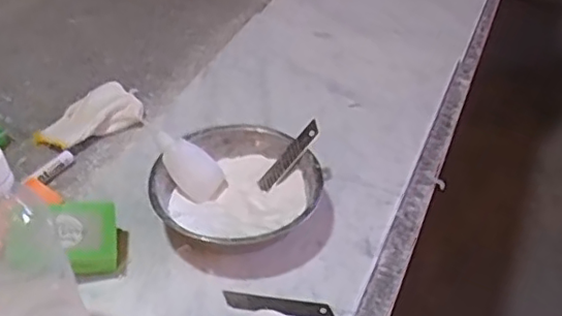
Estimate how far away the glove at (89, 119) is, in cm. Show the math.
Endpoints: (34, 138), (141, 101)
Physical span ≈ 13.4 cm
Span in pixels = √((141 - 34)² + (138 - 101)²) = 113 px
Focal length ≈ 630 px
Depth = focal length · physical span / span in pixels = 630 · 13.4 / 113 = 74.7 cm
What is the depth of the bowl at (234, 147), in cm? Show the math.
Endpoints: (147, 186), (323, 186)
Physical span ≈ 17.4 cm
Span in pixels = 323 - 147 = 176 px
Depth = focal length · physical span / span in pixels = 630 · 17.4 / 176 = 62.3 cm
